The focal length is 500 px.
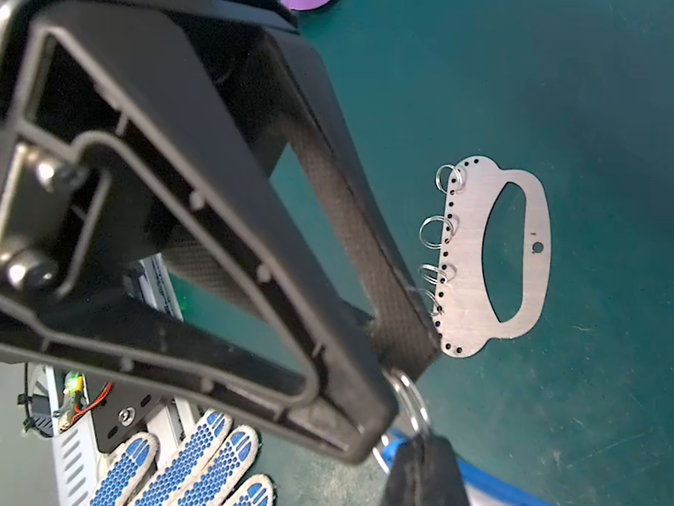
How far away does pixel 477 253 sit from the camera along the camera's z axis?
14.44 inches

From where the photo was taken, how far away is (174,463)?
1.420 ft

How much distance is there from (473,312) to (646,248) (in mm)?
123

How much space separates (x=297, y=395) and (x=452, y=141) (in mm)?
346

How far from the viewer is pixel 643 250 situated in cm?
30.6

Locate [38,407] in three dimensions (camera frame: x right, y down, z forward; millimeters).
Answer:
(-268, 126, 539)

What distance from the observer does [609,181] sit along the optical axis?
0.332 m

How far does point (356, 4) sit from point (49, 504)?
0.524 metres

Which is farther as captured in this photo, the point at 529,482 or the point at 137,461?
the point at 137,461

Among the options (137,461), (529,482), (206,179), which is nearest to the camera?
(206,179)

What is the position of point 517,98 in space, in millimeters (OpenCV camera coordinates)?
(156, -124, 395)

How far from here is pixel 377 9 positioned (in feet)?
1.734

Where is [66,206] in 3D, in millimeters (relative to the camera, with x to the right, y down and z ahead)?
(-50, -10, 105)

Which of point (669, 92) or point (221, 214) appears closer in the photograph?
point (221, 214)

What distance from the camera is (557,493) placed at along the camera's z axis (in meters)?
0.291

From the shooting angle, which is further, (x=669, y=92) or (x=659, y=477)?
(x=669, y=92)

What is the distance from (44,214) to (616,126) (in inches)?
14.45

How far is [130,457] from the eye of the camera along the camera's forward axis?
17.80 inches

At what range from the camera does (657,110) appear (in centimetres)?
33.0

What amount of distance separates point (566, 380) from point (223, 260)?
275mm

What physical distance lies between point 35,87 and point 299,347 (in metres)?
0.064

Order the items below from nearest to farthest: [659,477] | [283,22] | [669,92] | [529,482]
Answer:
[283,22]
[659,477]
[529,482]
[669,92]

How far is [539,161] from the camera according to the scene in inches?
14.40
